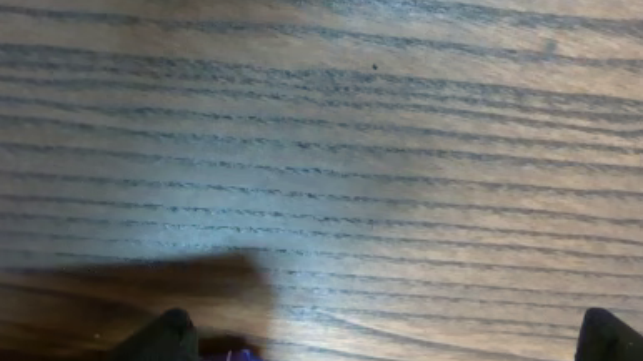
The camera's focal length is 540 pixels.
Determine whether pixel (500, 7) or pixel (205, 305) is closer to the camera.
=> Pixel (500, 7).
How far apart, point to point, are pixel (558, 92) and pixel (500, 7), in cm?
=> 3 cm.
Taking depth into account, what's the distance between pixel (150, 60) and pixel (264, 195), in cm?
=> 5 cm.
Depth to pixel (264, 195), please. [cm]
=> 16 cm.
pixel (54, 87) further than 8 cm from cam
Return a boolean.
=> True
Judging from the image, how far is pixel (102, 123) from pixel (205, 305), in cm?
=> 6 cm.
